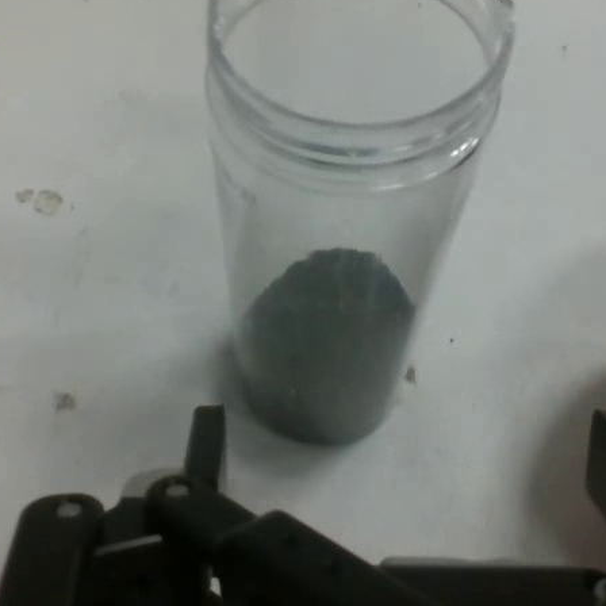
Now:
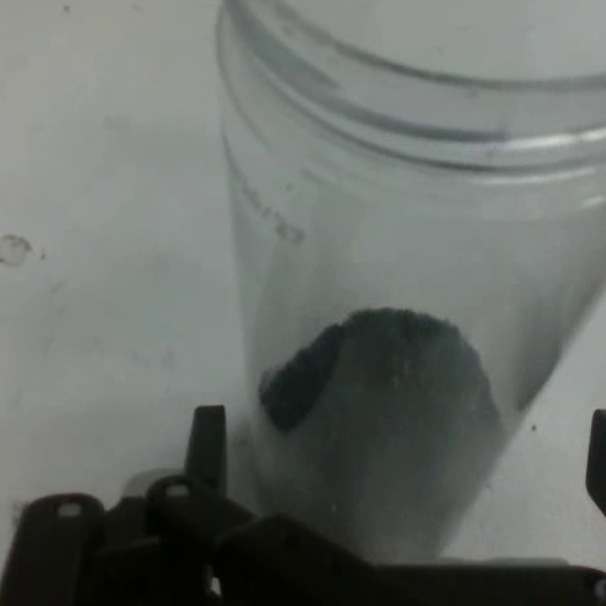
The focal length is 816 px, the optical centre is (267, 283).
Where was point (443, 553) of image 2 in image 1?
[377, 431]
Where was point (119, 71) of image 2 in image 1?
[129, 52]
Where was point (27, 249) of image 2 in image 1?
[60, 201]
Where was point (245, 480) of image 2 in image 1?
[231, 380]
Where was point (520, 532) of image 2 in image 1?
[436, 416]
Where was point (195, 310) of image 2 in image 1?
[193, 251]
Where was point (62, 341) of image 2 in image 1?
[89, 275]
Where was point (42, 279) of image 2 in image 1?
[71, 226]
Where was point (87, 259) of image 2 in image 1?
[106, 210]
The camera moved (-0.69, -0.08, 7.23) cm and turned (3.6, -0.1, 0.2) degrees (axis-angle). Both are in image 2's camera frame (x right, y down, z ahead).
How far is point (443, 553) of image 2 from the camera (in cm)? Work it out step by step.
Same point in image 1: (377, 431)
Lens distortion: small
Without the rotation = (377, 431) rotated by (-3.6, 0.1, -0.2) degrees = (381, 484)
Parallax in y = 484 - 553 = -69 px
Pixels from centre = 484 - 283 = 201 px
Depth = (focal length * move down - pixels from centre * move ahead) / parallax = (816 * (-0.08) - 201 * 7.23) / (-69) = (-65.28 - 1453.23) / (-69) = -1518.51 / (-69) = 22.0 cm
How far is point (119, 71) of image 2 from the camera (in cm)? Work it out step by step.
Same point in image 1: (129, 52)
Lens distortion: small
Without the rotation = (129, 52) rotated by (-3.6, 0.1, -0.2) degrees = (132, 107)
Parallax in y = 107 - 71 = 36 px
Pixels from centre = 107 - 283 = -176 px
Depth = (focal length * move down - pixels from centre * move ahead) / parallax = (816 * (-0.08) - (-176) * 7.23) / 36 = (-65.28 - (-1272.48)) / 36 = 1207.2 / 36 = 33.5 cm
